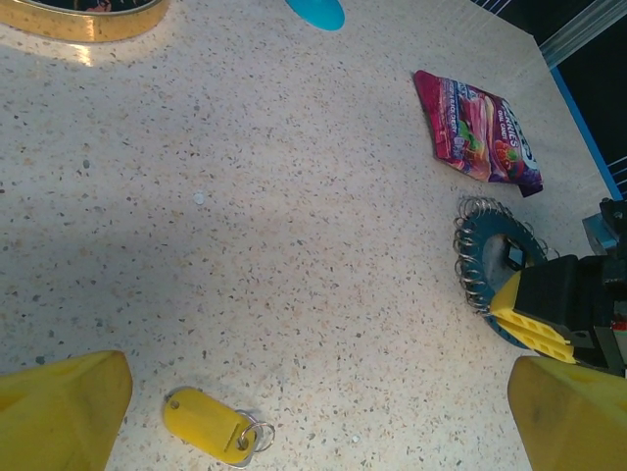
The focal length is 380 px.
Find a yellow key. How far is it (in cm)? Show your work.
Location: (206, 424)
Opposite edges: (164, 404), (261, 450)
Apparent size = √((261 - 164)² + (450 - 404)²) = 107 px
Physical size ≈ 5.7 cm
Depth = focal length · physical size / apparent size = 380 · 5.7 / 107 = 20.2 cm
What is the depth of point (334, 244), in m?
0.28
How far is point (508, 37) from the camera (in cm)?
64.2
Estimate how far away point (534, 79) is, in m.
0.62
